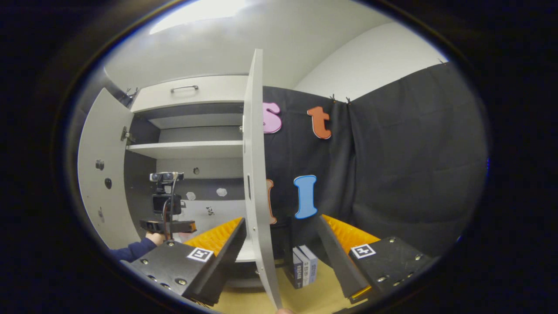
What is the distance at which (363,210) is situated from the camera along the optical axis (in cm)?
78.7

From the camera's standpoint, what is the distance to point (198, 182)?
23.75 inches

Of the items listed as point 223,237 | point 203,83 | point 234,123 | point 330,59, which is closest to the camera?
point 223,237

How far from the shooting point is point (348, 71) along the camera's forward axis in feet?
3.575

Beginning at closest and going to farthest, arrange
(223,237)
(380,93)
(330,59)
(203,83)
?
1. (223,237)
2. (203,83)
3. (380,93)
4. (330,59)

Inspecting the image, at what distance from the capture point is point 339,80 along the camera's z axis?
1216mm

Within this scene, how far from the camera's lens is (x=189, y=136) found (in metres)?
0.603

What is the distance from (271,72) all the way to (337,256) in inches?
90.22

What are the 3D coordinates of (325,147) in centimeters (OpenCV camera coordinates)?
(30.2, -9.7, 88.9)

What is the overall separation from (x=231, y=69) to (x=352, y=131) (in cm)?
177.9

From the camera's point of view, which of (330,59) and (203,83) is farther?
(330,59)

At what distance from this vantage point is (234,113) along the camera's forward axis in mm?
510

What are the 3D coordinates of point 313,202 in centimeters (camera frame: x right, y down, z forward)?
(20.7, 29.7, 81.2)

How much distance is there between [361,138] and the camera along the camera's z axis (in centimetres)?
89.9

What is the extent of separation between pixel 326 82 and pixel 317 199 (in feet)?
4.983

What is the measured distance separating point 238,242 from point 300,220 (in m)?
0.769

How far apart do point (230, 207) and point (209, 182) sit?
0.576ft

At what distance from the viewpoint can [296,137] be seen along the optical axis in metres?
0.840

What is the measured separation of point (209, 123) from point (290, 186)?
57.6 centimetres

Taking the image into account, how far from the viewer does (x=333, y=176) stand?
854mm

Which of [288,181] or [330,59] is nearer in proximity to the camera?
[288,181]

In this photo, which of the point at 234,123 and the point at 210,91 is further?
the point at 234,123

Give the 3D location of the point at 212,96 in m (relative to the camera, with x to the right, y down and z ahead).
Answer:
(-0.232, -0.247, 0.393)
